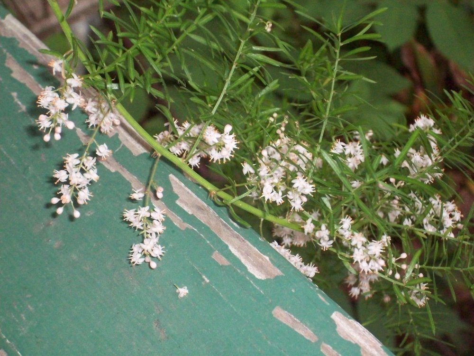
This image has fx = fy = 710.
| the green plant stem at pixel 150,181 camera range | 45 cm |
